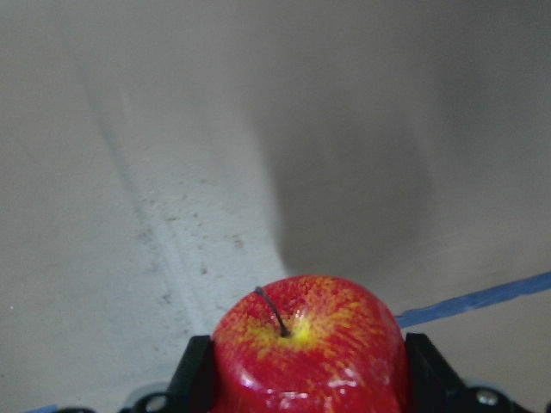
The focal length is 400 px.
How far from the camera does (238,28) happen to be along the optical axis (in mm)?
191

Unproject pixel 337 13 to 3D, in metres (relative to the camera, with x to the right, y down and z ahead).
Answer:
(0.027, -0.089, 0.186)

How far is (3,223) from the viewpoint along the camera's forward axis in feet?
0.739

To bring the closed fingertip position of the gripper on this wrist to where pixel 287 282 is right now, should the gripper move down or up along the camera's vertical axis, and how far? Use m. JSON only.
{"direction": "up", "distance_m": 0.030}

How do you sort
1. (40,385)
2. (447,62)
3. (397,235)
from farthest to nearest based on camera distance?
(40,385), (397,235), (447,62)

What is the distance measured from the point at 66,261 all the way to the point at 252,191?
0.384ft

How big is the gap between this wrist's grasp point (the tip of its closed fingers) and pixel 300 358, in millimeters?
42

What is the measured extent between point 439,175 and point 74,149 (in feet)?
0.628

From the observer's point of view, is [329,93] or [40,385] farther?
[40,385]

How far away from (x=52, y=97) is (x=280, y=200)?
0.424ft

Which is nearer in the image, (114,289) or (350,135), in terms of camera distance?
(350,135)

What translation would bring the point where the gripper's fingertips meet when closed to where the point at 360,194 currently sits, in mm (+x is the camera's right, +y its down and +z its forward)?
(31, -65, 48)

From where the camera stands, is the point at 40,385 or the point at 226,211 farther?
the point at 40,385

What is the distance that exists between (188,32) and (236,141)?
0.187 ft

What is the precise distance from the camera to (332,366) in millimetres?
117

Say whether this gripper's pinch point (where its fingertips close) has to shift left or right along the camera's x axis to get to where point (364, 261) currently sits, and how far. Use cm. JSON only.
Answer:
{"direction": "right", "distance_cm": 3.5}

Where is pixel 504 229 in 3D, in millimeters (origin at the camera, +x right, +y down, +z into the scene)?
(117, 13, 207)

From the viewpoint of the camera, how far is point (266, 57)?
194mm

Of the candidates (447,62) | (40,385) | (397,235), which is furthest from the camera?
(40,385)

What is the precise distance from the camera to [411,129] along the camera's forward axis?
19.7 centimetres

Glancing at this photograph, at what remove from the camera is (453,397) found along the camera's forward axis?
103 millimetres

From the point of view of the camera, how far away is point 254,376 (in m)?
0.119

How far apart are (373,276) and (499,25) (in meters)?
0.137

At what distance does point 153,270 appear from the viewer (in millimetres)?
226

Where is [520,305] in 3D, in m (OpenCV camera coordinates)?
(0.131, 0.055, 0.217)

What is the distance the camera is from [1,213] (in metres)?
0.224

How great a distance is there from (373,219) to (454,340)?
8.6 cm
